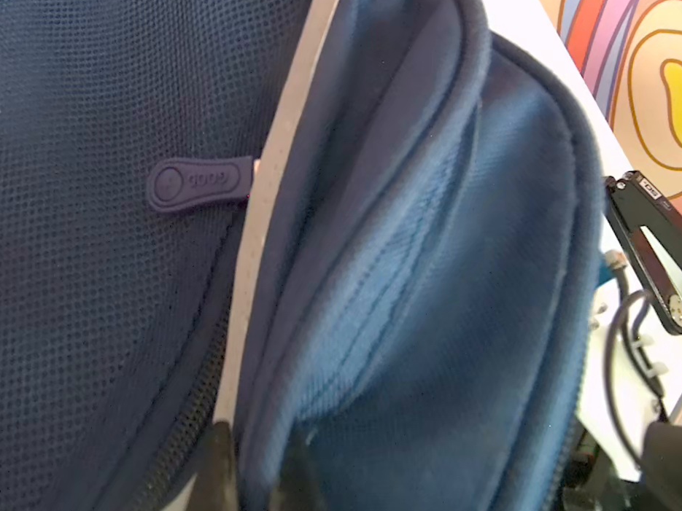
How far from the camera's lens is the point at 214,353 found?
0.142 m

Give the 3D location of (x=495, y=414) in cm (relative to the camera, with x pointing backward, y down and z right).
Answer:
(-10.3, 2.6, 2.6)

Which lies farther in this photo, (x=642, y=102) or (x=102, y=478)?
(x=642, y=102)

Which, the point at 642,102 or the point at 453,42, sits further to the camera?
the point at 642,102

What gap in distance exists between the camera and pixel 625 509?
0.258m

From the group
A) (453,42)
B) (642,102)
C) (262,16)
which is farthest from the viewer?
(642,102)

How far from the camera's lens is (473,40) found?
96 mm

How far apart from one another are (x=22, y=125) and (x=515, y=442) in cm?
14.9

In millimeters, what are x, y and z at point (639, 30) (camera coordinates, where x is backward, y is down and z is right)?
(-589, -233, 312)

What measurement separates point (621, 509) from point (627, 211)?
352 millimetres

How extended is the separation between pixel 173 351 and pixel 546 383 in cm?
9.3

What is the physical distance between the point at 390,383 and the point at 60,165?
0.111m

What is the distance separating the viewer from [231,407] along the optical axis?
0.102 m

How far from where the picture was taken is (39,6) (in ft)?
0.458

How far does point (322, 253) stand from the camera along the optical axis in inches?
3.73

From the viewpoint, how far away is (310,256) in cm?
9.7

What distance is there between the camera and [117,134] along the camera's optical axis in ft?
0.459

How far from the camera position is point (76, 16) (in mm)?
142

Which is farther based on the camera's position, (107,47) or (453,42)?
(107,47)

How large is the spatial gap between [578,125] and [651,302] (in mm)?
520

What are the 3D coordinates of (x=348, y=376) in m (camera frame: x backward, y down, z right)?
(-0.103, 0.021, 0.000)

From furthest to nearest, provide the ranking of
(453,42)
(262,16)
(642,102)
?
(642,102) → (262,16) → (453,42)

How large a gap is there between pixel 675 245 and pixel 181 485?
52.5cm
